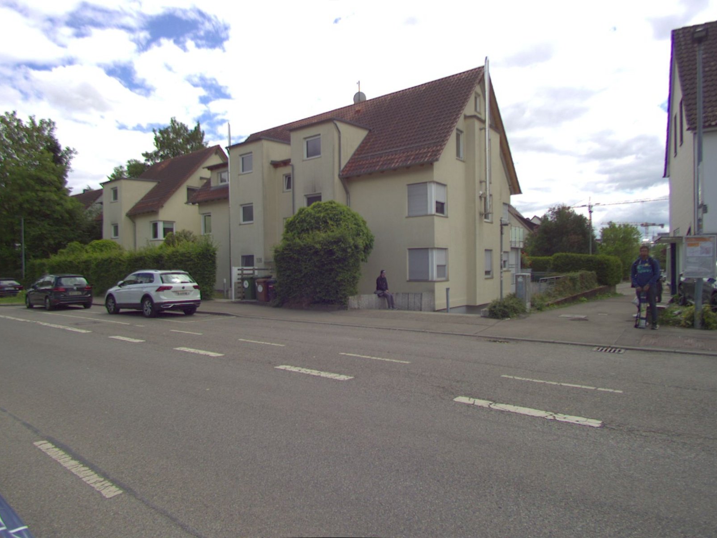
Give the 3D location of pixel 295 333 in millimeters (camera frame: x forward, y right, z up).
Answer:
(10969, -1559, -1556)

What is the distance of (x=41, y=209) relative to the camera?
3596cm

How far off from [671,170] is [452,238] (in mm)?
13601

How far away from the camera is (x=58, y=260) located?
30.8 metres

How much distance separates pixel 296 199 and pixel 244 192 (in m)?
4.10

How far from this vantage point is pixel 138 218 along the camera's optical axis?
33.8 metres

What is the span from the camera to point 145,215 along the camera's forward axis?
1307 inches

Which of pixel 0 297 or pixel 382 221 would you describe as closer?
pixel 382 221

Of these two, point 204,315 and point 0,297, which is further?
point 0,297

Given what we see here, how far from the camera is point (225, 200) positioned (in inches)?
1083

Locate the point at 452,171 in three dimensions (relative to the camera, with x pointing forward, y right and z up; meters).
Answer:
(20.69, 4.27, 4.31)

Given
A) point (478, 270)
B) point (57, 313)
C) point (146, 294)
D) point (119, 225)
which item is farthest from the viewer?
point (119, 225)

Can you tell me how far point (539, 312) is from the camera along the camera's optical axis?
13336 mm

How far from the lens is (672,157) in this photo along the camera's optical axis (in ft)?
77.0

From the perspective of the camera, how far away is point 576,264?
3002cm

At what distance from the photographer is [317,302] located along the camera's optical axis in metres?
16.5

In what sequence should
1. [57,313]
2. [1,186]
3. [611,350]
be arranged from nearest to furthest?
[611,350]
[57,313]
[1,186]

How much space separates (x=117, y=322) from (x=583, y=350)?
42.8 feet

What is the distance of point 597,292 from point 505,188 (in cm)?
749

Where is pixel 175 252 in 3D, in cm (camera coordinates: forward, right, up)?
(2179, -911, 81)

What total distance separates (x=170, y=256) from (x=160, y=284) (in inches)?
309

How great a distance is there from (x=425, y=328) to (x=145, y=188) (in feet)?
102

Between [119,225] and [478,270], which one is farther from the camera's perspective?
[119,225]
